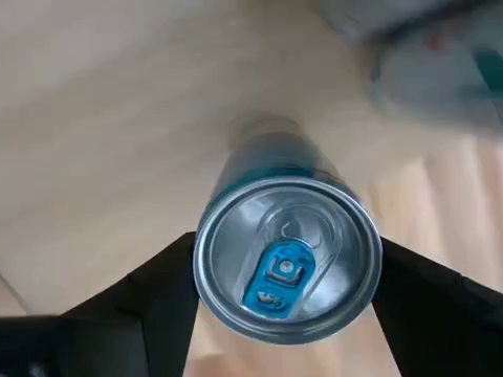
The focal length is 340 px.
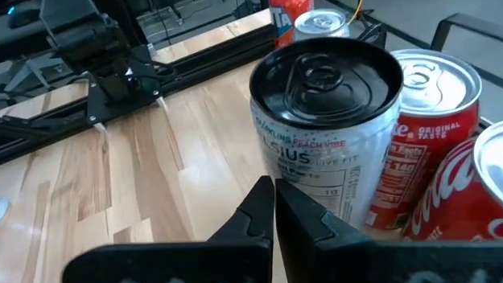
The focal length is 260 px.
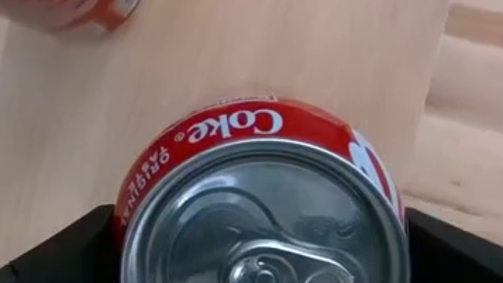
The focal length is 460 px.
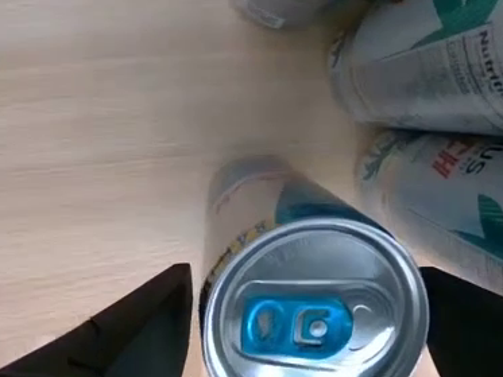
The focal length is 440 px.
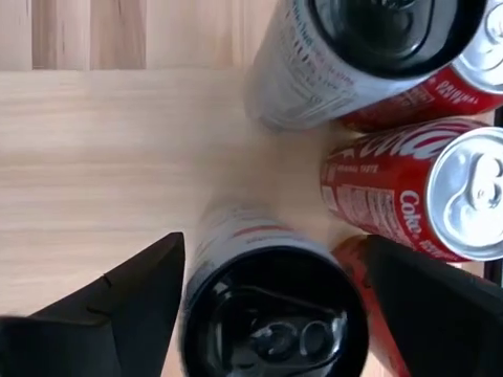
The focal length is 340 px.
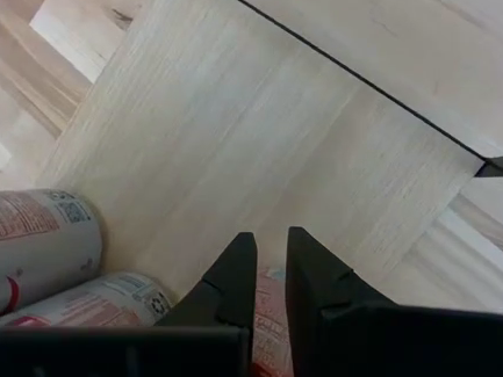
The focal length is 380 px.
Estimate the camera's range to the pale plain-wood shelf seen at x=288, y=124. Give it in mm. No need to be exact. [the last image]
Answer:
202 millimeters
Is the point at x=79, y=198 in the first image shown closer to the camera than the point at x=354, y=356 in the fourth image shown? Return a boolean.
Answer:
false
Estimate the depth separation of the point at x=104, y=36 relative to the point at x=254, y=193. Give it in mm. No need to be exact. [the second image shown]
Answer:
266 millimeters
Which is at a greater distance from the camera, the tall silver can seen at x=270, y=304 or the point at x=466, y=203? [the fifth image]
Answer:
the point at x=466, y=203
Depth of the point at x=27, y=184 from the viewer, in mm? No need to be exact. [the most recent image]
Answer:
283 millimeters
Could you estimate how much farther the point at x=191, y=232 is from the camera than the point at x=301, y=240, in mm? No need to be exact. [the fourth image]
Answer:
136 millimeters
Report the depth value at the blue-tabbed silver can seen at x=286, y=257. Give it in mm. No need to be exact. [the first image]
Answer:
89 millimeters
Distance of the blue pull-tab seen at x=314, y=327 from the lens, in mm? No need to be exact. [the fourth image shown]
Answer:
94 millimeters
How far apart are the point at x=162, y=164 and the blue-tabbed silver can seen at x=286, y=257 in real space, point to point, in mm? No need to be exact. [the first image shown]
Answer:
153 millimeters
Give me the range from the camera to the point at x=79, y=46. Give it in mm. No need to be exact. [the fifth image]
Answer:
271 millimeters
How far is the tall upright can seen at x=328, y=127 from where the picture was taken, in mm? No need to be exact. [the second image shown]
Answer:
86 millimeters
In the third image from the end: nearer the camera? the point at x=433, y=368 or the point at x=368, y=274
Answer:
the point at x=368, y=274
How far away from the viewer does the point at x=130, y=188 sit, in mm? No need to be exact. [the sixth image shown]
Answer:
219 millimeters
